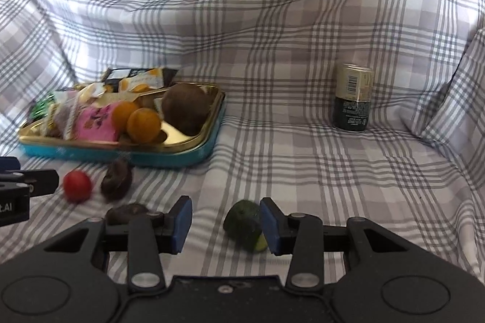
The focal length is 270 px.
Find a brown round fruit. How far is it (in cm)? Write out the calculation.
Location: (185, 107)
Endpoints: (164, 94), (207, 119)
Size in pixels = √((207 - 164)² + (119 - 94)²) = 50 px
Physical size ≈ 6.0 cm
Depth = focal length × physical size / size in pixels = 270 × 6.0 / 50 = 32.4 cm
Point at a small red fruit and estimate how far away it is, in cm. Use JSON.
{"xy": [77, 186], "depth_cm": 24.0}
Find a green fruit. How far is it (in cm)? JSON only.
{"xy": [244, 227], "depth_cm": 19.5}
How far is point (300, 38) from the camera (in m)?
0.38
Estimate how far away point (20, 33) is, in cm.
37.9
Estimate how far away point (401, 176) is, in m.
0.27
